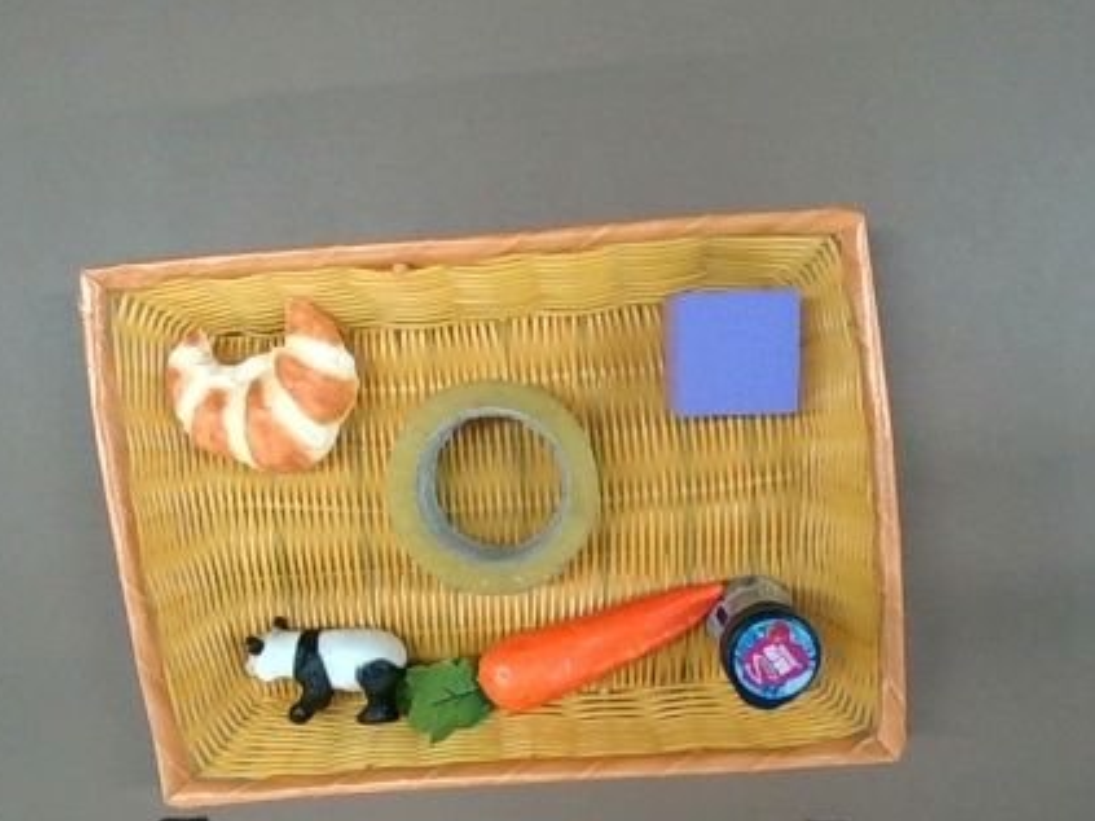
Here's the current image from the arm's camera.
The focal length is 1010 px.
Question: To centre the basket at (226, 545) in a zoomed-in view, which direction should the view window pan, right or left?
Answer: Left

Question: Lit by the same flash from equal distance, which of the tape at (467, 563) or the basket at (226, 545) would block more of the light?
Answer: The basket

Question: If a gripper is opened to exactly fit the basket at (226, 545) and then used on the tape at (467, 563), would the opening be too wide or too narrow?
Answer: Too wide

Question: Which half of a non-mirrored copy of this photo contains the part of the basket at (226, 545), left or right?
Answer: Left

